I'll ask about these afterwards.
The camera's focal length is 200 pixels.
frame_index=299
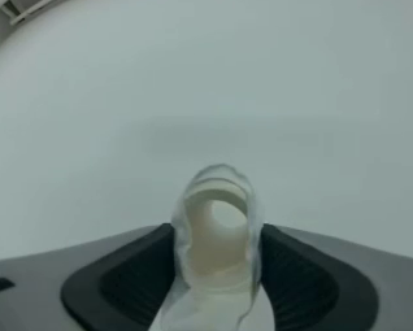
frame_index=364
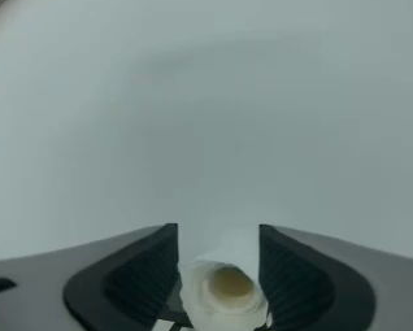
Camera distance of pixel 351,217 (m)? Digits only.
0.219
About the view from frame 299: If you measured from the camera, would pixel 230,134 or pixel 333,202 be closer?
pixel 333,202
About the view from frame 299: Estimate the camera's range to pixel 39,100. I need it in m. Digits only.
0.469
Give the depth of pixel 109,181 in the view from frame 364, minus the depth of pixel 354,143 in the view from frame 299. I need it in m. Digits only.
0.074
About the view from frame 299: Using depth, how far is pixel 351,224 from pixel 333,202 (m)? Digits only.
0.035
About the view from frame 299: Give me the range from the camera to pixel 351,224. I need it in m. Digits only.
0.201
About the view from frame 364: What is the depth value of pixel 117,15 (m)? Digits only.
0.374
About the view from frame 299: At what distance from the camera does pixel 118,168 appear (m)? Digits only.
0.303
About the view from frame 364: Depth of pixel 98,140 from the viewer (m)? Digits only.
0.323
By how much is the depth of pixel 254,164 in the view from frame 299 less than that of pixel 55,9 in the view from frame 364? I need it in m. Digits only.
0.234
